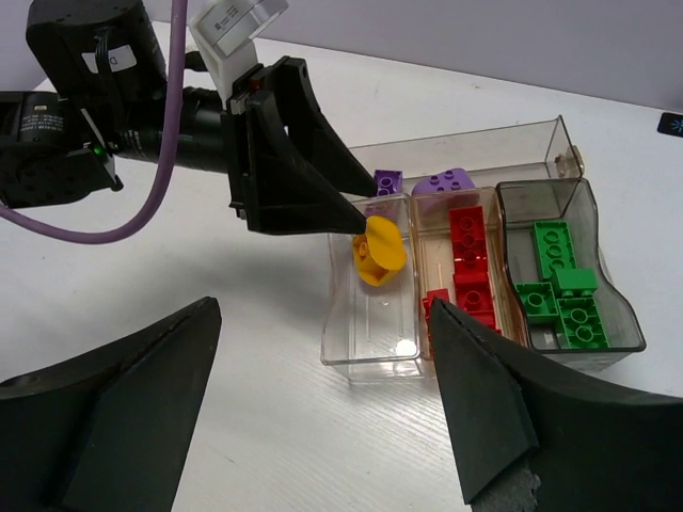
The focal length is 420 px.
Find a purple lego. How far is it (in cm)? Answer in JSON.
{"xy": [390, 180], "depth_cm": 46.5}
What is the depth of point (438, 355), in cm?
13.8
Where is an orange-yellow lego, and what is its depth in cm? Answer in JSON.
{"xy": [380, 256], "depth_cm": 39.3}
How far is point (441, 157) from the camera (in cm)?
45.7
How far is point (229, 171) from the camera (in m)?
0.293
